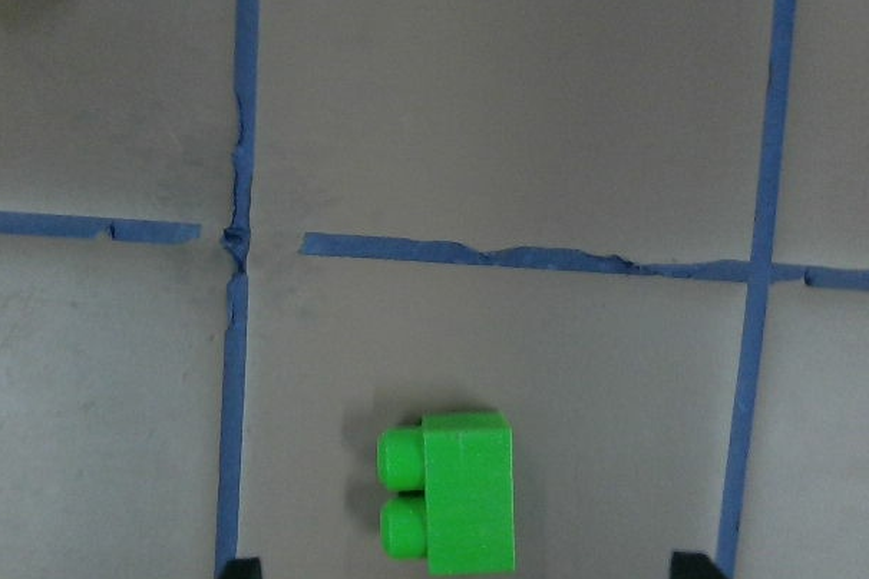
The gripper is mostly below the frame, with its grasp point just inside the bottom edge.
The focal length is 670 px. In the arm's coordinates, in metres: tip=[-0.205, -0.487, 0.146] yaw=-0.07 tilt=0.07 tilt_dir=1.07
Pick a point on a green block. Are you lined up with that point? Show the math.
Green block: pixel (446, 466)
Going straight down, the gripper lands at: (433, 454)
Error right in the image: about 0.005 m
Error up in the image: about -0.006 m
Image right, in the arm's axes = (cos(yaw), sin(yaw)) = (cos(-0.07), sin(-0.07)) = (0.998, -0.070)
Image up, in the arm's axes = (-sin(yaw), cos(yaw)) = (0.070, 0.998)
Move = error right * image right + error up * image up = 0.005 * (0.998, -0.070) + (-0.006) * (0.070, 0.998) = (0.005, -0.006) m
New position = tip + move = (-0.205, -0.487) + (0.005, -0.006) = (-0.200, -0.493) m
Distance to move = sqrt(0.005^2 + (-0.006)^2) = 0.008 m
Lined up (within 0.02 m)? 0.008 < 0.02, so yes
